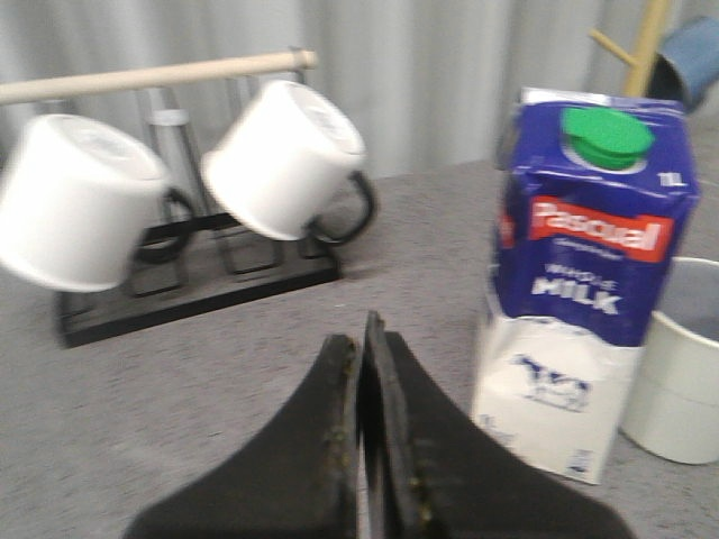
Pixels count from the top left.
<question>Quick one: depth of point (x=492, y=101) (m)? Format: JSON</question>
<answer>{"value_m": 0.657}</answer>
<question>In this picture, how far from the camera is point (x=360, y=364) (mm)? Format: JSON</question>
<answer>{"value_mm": 100}</answer>
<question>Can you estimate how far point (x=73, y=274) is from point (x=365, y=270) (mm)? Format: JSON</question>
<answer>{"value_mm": 235}</answer>
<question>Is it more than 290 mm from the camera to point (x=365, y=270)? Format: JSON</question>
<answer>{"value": true}</answer>
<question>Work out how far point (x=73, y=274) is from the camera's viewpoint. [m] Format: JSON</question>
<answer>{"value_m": 0.355}</answer>
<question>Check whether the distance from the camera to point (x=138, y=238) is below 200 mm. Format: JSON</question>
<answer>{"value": false}</answer>
